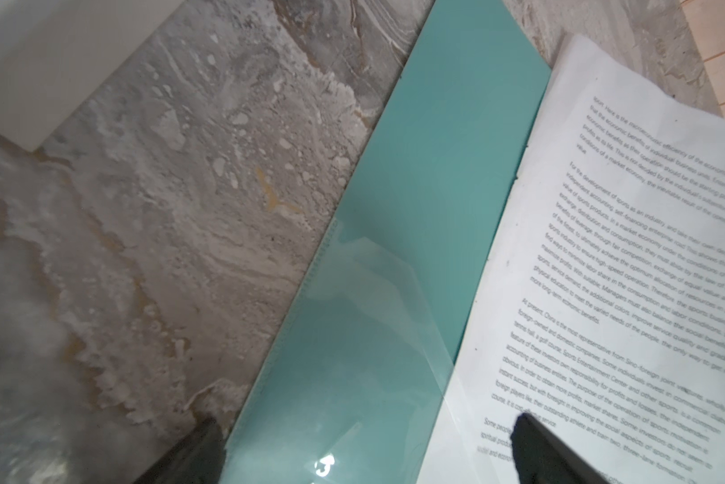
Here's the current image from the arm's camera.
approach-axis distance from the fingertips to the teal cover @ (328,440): 14 mm
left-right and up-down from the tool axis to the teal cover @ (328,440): 14 mm to the left; 23 mm down
